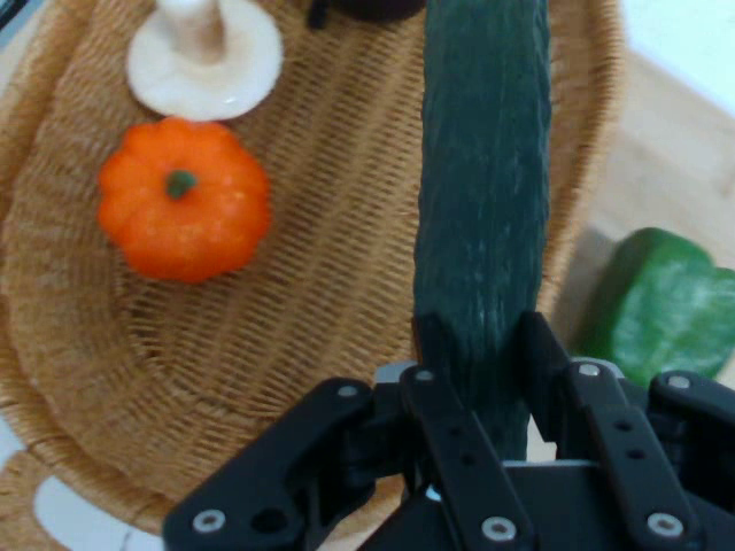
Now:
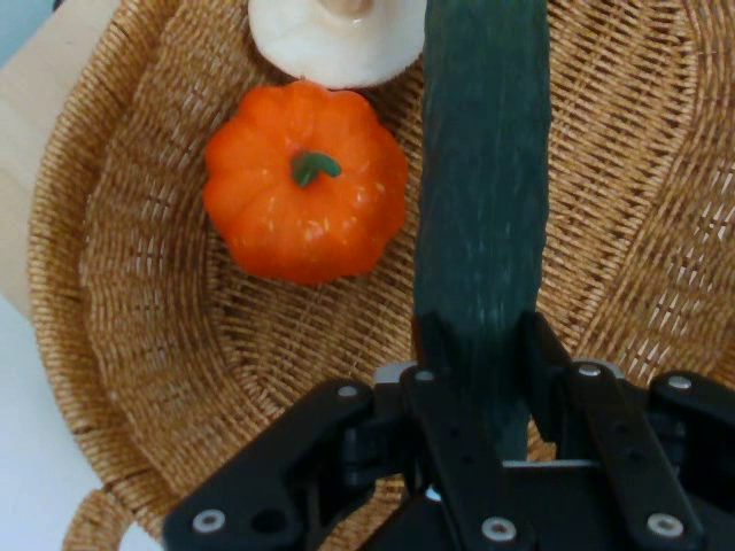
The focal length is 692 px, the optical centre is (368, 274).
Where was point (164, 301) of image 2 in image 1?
[78, 308]
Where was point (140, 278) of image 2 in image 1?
[55, 290]
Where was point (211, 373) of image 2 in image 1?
[123, 366]
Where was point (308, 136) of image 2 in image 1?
[177, 159]
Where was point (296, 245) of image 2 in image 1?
[175, 247]
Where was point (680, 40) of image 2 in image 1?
hidden
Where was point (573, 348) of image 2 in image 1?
hidden
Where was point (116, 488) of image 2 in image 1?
[35, 448]
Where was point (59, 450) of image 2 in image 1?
out of view
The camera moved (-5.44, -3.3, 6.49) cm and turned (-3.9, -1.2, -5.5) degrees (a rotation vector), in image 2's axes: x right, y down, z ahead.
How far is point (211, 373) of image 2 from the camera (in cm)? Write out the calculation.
Same point in image 1: (123, 366)
Lens distortion: small
Corrected for the turn = (123, 366) rotated by (3.9, 1.2, 5.5) degrees = (135, 295)
Shift in y = 295 - 373 = -78 px
Pixels from centre = 295 - 274 = 21 px
Depth = (focal length * move down - pixels from centre * move ahead) / shift = (692 * (-3.3) - 21 * 6.49) / (-78) = (-2283.6 - 136.29) / (-78) = -2419.89 / (-78) = 31.0 cm
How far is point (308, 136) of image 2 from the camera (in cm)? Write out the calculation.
Same point in image 1: (177, 159)
Lens distortion: small
Corrected for the turn = (177, 159) rotated by (3.9, 1.2, 5.5) degrees = (204, 93)
Shift in x = 204 - 308 = -104 px
Pixels from centre = 204 - 368 = -164 px
Depth = (focal length * move right - pixels from centre * move ahead) / shift = (692 * (-5.44) - (-164) * 6.49) / (-104) = (-3764.48 - (-1064.36)) / (-104) = -2700.12 / (-104) = 26.0 cm
